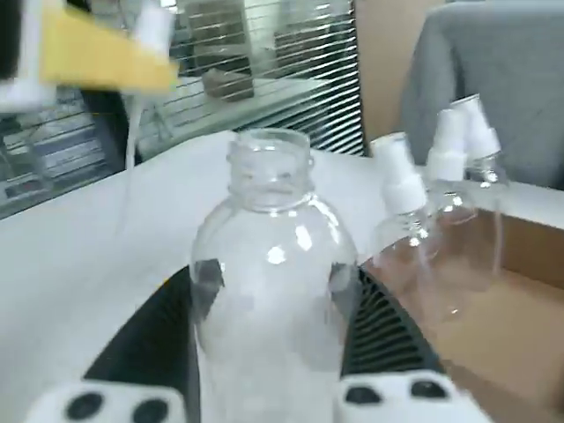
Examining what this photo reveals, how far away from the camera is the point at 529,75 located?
15.30 inches

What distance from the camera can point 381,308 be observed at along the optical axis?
0.103 meters

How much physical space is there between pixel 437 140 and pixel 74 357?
28.8cm

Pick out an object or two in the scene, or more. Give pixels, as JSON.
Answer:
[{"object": "clear open-necked bottle", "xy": [269, 291]}]

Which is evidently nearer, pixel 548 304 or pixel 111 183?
pixel 548 304

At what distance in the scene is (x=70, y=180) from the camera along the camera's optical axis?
662 mm

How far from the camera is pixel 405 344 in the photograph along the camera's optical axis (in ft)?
0.293

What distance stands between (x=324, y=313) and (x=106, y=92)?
66.9cm

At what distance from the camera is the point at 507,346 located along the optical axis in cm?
24.8

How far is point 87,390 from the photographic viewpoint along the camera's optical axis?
2.87 inches

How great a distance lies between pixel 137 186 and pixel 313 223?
0.474 meters

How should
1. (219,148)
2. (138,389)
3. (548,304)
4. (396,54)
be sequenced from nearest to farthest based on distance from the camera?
(138,389)
(548,304)
(219,148)
(396,54)

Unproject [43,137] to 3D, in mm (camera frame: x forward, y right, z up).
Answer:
(624, -387, 116)

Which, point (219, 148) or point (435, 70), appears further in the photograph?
point (219, 148)

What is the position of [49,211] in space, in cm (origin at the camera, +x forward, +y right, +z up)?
(48.9, -29.6, 0.0)

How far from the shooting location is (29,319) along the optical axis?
0.324m

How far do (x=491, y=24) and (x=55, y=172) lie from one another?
644mm

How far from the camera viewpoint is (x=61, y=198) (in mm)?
520
